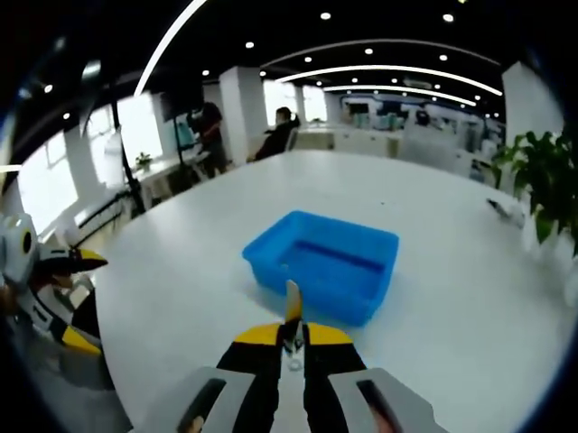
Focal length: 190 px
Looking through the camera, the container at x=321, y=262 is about 27cm away.
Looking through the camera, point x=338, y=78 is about 415cm away.
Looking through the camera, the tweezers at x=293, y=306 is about 9cm away.
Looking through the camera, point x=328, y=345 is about 8cm away.
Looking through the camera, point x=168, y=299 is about 23cm away.
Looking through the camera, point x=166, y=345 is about 17cm away.
